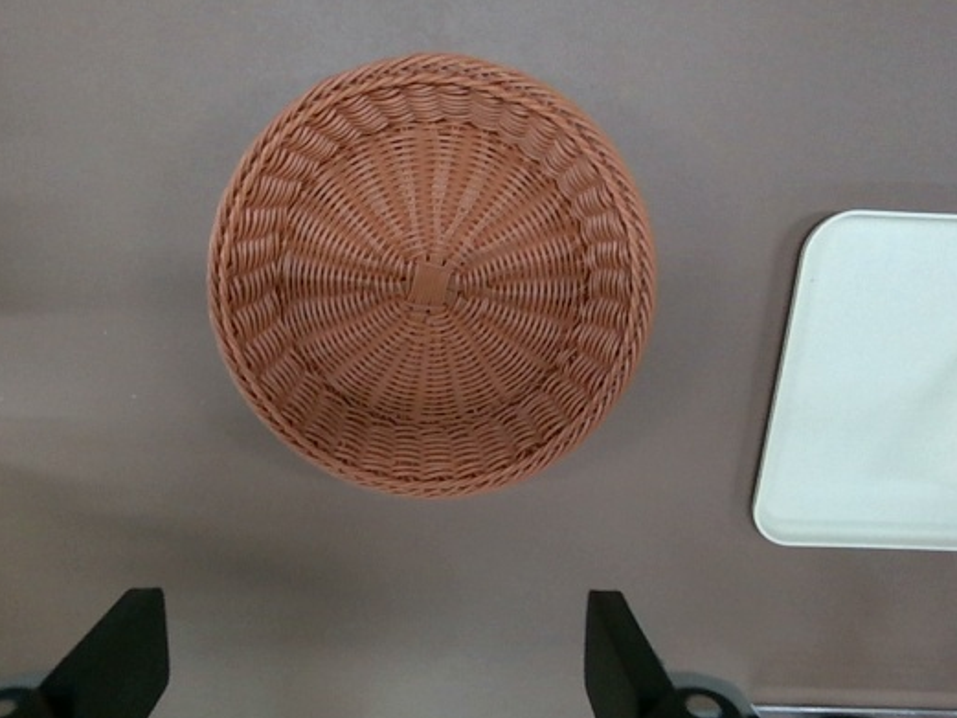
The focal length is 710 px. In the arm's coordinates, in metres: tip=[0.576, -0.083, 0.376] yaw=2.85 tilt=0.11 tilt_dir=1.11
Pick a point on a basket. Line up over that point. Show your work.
Basket: at (430, 272)
Where the gripper would land: (423, 310)
Error right in the picture: about 0.006 m
Error up in the picture: about 0.027 m
Picture right, in the arm's axes = (cos(yaw), sin(yaw)) = (cos(2.85), sin(2.85)) = (-0.958, 0.287)
Picture up, in the arm's axes = (-sin(yaw), cos(yaw)) = (-0.287, -0.958)
Move = error right * picture right + error up * picture up = 0.006 * (-0.958, 0.287) + 0.027 * (-0.287, -0.958) = (-0.013, -0.024) m
Target = tip + move = (0.576, -0.083) + (-0.013, -0.024) = (0.563, -0.107) m
Distance to move = sqrt((-0.013)^2 + (-0.024)^2) = 0.027 m
Lined up before the move (within 0.02 m)? 0.027 >= 0.02, so no
